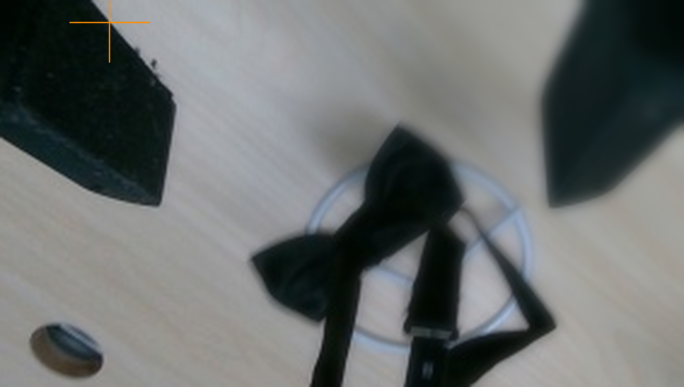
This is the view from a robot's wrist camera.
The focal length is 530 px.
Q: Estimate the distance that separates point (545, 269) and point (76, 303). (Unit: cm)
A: 30.2 centimetres
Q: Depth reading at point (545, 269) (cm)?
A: 30.6 centimetres
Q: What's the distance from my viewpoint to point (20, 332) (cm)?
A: 38.0 centimetres
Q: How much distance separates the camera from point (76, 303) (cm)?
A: 36.3 centimetres
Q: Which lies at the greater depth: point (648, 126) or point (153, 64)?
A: point (153, 64)
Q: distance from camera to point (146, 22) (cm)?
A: 27.9 centimetres
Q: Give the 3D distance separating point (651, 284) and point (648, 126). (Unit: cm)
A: 28.6 centimetres
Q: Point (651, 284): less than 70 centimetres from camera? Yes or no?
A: yes
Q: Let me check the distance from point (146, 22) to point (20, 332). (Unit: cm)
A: 23.8 centimetres
